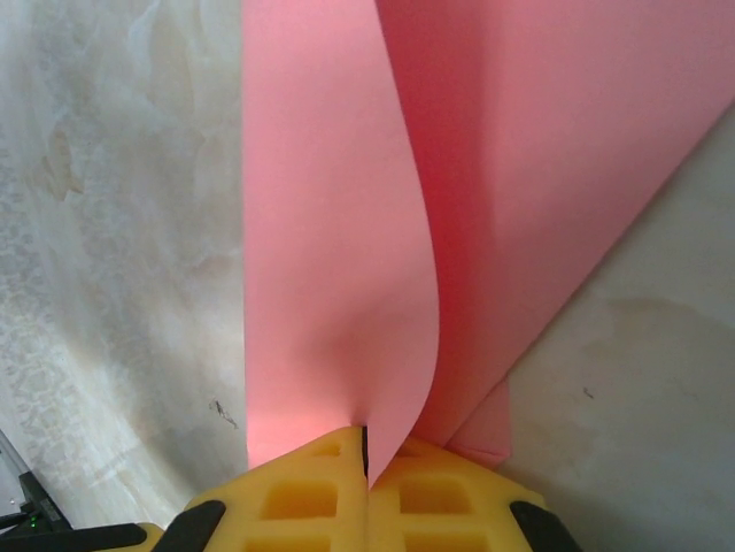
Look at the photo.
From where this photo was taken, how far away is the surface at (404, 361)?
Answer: about 0.078 metres
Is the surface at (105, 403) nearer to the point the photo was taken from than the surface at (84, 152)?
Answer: no
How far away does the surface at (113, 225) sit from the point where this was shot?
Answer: about 0.162 metres
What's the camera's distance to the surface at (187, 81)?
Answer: about 0.109 metres
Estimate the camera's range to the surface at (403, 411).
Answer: about 0.080 metres
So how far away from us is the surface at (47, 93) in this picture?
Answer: about 0.175 metres
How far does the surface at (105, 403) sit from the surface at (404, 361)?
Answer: about 0.206 metres
